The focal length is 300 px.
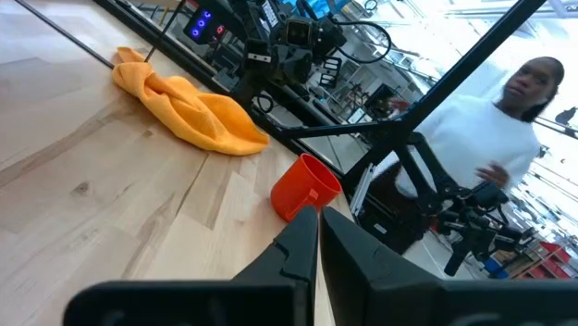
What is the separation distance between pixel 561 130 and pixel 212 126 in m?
4.784

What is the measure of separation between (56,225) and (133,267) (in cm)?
6.3

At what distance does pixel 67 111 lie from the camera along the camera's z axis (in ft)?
1.023

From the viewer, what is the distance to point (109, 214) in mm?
259

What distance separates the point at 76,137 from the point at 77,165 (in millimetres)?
40

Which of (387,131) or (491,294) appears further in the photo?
(387,131)

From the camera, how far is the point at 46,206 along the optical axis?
8.87 inches

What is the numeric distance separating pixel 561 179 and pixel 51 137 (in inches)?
193.80

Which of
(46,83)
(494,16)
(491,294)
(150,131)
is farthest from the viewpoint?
(494,16)

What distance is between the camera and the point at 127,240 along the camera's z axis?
0.827 feet

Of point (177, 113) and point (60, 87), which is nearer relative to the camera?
point (60, 87)

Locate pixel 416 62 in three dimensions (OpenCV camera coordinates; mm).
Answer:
(1918, -1509, 4482)

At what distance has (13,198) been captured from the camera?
0.215 m

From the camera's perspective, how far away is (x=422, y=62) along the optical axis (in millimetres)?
4462

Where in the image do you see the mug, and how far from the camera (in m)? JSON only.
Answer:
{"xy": [303, 187], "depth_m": 0.458}

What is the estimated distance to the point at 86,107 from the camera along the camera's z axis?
0.336m

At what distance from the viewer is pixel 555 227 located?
3.417 m

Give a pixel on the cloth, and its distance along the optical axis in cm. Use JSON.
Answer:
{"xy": [189, 111], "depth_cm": 43.9}

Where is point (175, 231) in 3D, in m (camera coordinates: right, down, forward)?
(-0.112, 0.067, 0.294)
